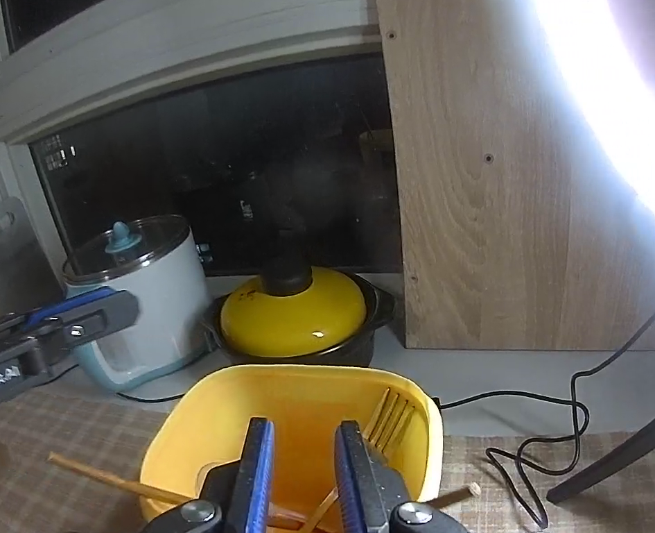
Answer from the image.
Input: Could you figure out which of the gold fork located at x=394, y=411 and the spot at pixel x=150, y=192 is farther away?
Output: the spot at pixel x=150, y=192
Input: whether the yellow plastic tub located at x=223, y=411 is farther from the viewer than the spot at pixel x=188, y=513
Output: yes
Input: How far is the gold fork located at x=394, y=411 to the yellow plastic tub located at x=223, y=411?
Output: about 10.2 cm
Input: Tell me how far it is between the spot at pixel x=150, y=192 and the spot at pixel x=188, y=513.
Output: about 60.8 cm
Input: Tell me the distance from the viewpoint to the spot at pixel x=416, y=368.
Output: about 43.8 cm
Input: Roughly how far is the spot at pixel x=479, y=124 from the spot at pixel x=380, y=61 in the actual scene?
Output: about 15.6 cm
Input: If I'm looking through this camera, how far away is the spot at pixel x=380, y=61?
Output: about 45.4 cm
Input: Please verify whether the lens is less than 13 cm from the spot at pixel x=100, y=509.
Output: no
